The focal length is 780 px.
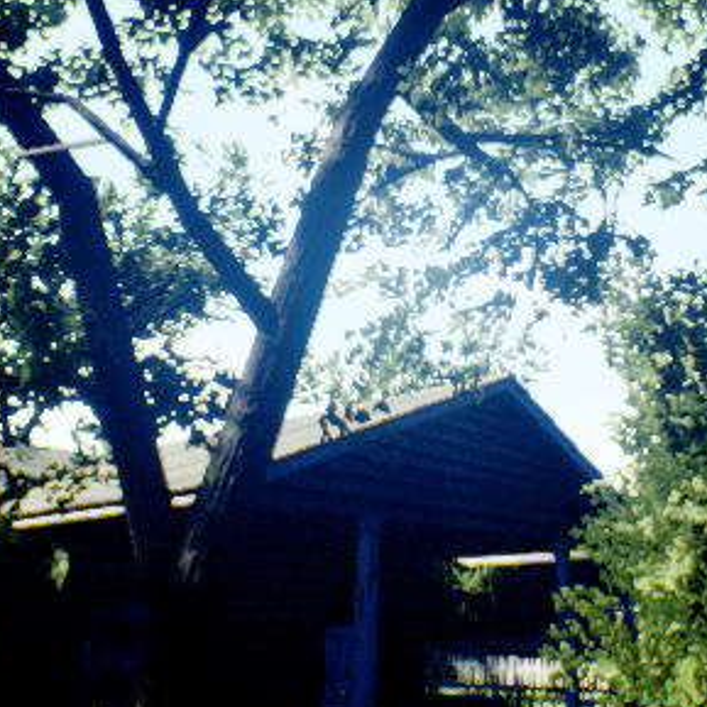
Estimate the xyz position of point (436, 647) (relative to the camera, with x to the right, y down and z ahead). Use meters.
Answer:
(3.23, 10.55, 30.17)

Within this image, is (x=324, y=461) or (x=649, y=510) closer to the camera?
(x=649, y=510)

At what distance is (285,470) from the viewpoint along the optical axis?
8381mm

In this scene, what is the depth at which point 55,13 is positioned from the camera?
415 centimetres

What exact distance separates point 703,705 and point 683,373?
9.08 ft

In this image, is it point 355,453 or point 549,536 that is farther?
point 549,536

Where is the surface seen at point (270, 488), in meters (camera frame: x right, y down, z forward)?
(-0.85, 1.40, 8.90)

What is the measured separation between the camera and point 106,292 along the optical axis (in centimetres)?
296

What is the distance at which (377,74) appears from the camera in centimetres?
279

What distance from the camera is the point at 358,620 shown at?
9.76 metres

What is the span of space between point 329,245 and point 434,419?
28.8 ft

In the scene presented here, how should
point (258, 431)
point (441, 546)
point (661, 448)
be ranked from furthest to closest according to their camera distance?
point (441, 546) > point (661, 448) > point (258, 431)

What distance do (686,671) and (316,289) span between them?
15.8 feet

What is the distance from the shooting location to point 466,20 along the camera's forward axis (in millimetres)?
4198

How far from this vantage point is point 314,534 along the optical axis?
12.3 meters

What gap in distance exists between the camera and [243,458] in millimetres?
2708

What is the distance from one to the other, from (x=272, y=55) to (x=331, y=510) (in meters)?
6.31

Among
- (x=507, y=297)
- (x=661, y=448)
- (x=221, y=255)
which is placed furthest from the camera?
(x=661, y=448)

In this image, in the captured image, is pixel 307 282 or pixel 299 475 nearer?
pixel 307 282

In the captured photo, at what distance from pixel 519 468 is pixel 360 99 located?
10.8 m

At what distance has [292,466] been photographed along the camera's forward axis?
8472 mm

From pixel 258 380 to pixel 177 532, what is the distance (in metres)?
0.57

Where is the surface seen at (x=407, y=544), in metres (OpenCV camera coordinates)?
(1.02, 3.26, 14.26)
